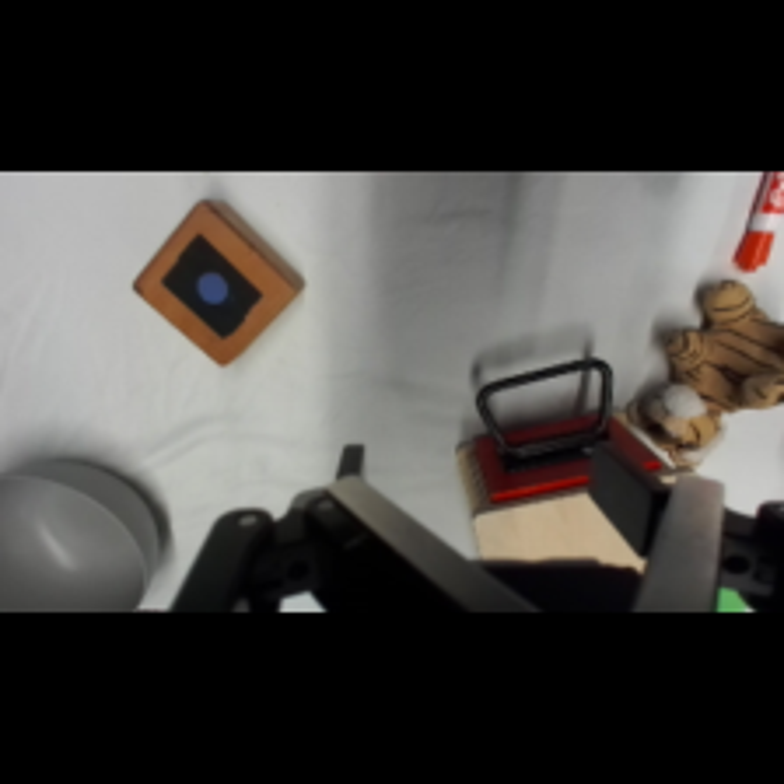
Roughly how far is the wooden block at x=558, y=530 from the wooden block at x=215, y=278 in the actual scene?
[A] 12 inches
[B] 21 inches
A
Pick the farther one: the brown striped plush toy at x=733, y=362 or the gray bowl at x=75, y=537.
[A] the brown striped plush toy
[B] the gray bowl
B
